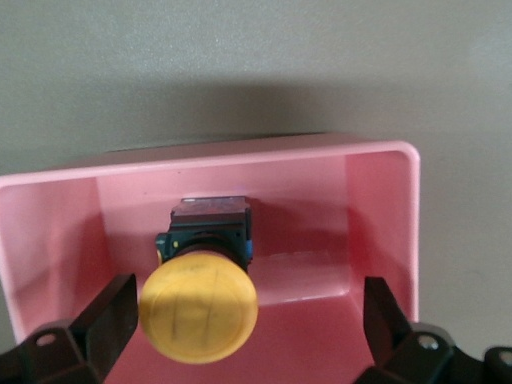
Prompt: Looking at the image, does the yellow button at <199, 309> sit to the right of the end effector? Write 1 for yes and 0 for no.
Response: 0

